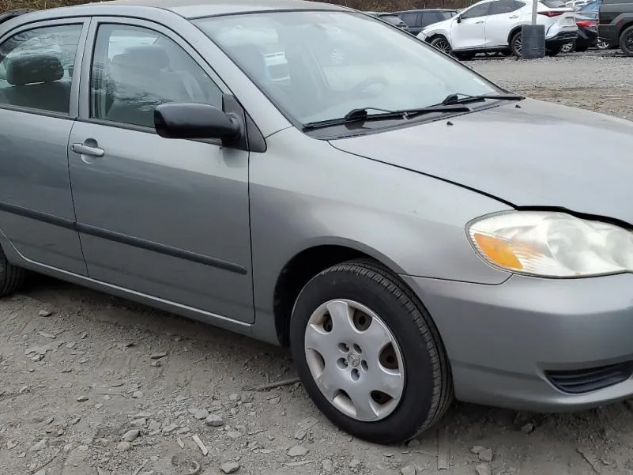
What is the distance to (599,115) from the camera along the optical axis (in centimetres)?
381

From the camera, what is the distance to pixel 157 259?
3562mm

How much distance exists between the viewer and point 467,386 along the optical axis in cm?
272

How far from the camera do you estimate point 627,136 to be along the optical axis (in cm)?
335

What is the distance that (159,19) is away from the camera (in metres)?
3.65

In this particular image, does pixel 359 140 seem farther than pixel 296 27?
No

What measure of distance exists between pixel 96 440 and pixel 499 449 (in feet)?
5.02

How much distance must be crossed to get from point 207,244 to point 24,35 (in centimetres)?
184

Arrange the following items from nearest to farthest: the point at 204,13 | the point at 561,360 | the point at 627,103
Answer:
the point at 561,360
the point at 204,13
the point at 627,103

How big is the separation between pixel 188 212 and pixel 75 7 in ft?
5.09

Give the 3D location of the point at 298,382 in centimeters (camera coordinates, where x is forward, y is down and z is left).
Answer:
(355, 62, 8)

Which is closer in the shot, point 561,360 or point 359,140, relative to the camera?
point 561,360

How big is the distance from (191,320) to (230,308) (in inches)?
34.6

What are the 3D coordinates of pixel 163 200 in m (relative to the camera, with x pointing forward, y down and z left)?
(3.43, -0.15, 0.62)

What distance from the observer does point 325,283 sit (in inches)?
116

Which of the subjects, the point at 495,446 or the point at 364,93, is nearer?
the point at 495,446

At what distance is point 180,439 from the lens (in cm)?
320

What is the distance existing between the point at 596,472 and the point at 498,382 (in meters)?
0.51

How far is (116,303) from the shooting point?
182 inches

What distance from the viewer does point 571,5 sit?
2445cm

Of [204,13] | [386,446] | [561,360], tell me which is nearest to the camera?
[561,360]

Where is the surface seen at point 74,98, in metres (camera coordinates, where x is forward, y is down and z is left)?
(3.89, -0.65, 1.12)

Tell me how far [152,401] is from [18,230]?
1.34m
